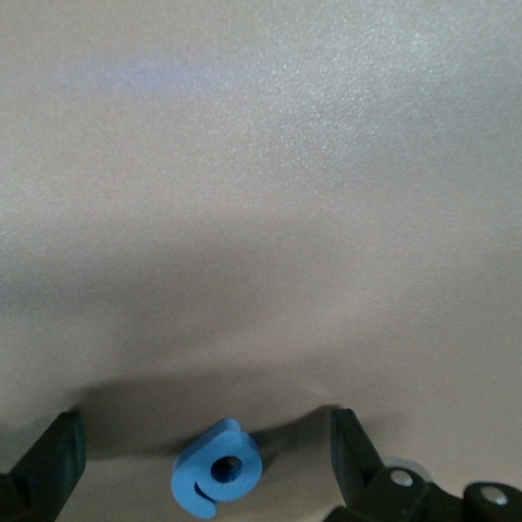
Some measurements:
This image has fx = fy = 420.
Could you work out the full three-part move from my fingertips to the small blue letter @ (x=218, y=482) (cm)?

Right by 0.4 centimetres, down by 1.3 centimetres and back by 2.2 centimetres.

